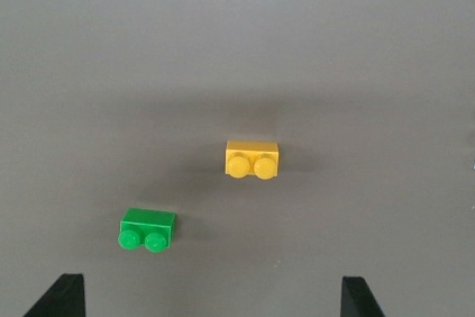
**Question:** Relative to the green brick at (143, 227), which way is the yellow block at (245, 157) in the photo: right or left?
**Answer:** right

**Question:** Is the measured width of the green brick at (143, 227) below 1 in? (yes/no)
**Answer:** no

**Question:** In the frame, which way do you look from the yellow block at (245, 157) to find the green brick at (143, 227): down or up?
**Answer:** down

